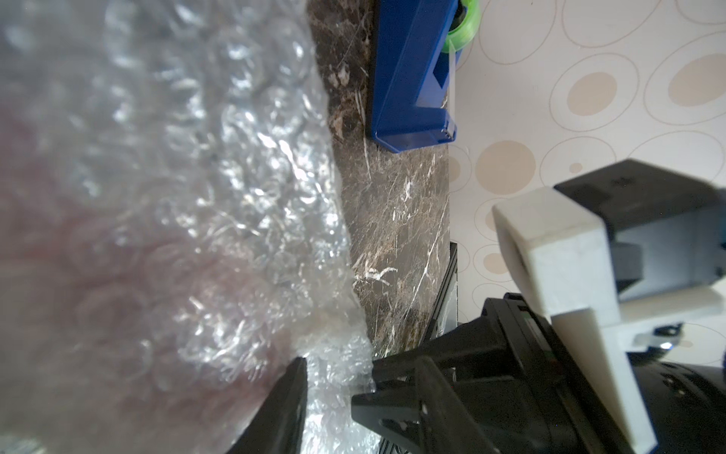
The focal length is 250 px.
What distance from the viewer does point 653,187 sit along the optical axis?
6.9cm

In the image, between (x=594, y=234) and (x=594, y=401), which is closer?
(x=594, y=234)

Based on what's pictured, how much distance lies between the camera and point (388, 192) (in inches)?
10.87

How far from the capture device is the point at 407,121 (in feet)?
0.668

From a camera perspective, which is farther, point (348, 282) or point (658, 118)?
point (658, 118)

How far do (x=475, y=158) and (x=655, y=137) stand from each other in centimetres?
25.4

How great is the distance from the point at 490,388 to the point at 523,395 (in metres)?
0.012

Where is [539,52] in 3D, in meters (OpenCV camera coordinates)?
(0.285, -0.259, 0.403)

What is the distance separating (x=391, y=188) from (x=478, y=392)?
0.668 ft

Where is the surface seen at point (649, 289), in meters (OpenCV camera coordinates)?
(0.081, 0.016, 0.071)

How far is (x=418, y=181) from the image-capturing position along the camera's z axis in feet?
1.164

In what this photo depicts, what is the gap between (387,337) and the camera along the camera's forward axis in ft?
1.026

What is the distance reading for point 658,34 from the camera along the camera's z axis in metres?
0.340

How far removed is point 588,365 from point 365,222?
0.569 feet

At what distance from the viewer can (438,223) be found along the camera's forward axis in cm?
46.8

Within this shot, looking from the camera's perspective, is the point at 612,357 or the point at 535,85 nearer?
the point at 612,357

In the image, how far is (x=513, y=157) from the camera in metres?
0.491

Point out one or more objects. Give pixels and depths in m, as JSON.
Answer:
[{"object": "blue tape dispenser", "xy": [412, 78], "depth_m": 0.198}]
